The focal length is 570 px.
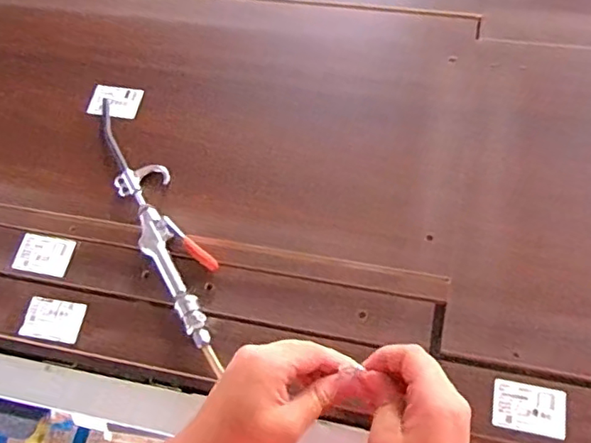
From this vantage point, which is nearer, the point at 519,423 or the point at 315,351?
the point at 315,351

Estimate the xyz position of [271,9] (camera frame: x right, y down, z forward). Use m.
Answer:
(-0.029, -0.255, 0.686)

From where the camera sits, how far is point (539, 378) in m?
0.511

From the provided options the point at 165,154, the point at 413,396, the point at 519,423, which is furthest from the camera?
the point at 165,154

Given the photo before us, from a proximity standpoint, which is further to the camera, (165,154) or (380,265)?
(165,154)

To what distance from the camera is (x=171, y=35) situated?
721mm

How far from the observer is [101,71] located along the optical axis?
733 mm

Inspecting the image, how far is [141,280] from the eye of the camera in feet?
1.913

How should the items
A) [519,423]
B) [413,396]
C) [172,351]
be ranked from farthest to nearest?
1. [172,351]
2. [519,423]
3. [413,396]

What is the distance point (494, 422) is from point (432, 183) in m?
0.238

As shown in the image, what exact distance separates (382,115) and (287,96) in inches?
4.64

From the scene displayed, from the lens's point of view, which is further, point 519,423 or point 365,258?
point 365,258

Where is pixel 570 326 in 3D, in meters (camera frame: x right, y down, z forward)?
(0.250, 0.095, 0.522)

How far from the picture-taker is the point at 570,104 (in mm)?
615

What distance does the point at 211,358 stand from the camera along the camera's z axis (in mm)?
537

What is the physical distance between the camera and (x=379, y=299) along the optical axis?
56.1cm

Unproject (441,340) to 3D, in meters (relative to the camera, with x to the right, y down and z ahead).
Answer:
(0.138, 0.113, 0.542)

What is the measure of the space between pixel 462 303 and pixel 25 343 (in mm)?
438

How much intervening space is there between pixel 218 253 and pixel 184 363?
4.47 inches

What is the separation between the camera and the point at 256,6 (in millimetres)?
688

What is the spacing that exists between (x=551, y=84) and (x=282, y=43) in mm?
311

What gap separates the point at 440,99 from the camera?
2.025 ft

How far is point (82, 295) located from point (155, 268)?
0.083 m
